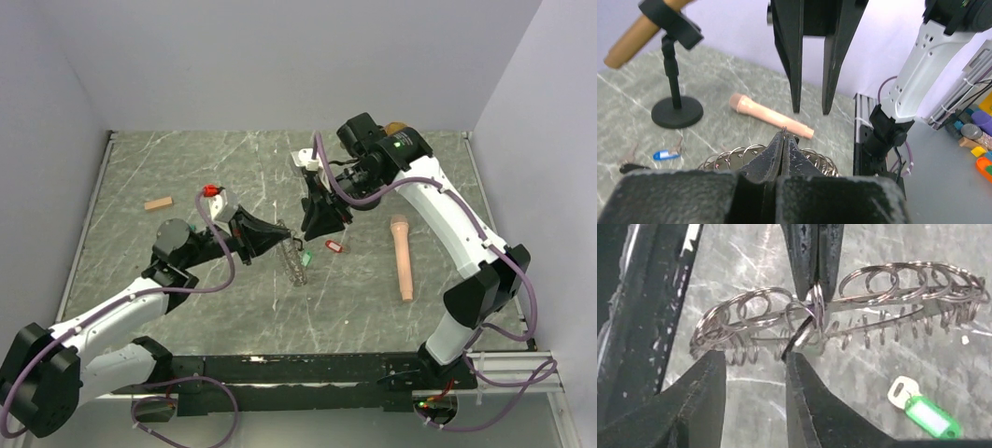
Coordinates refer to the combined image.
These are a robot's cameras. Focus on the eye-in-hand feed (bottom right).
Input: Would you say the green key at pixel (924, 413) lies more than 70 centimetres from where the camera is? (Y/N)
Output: N.
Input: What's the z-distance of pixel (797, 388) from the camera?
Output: Around 11.2 centimetres.
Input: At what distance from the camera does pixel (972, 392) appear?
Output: Around 40.5 centimetres.
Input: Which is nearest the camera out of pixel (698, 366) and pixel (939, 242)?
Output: Pixel (698, 366).
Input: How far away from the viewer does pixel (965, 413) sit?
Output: Around 40.4 centimetres.
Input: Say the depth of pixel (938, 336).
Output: Around 41.3 centimetres.
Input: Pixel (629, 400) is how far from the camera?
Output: Around 45.2 centimetres.
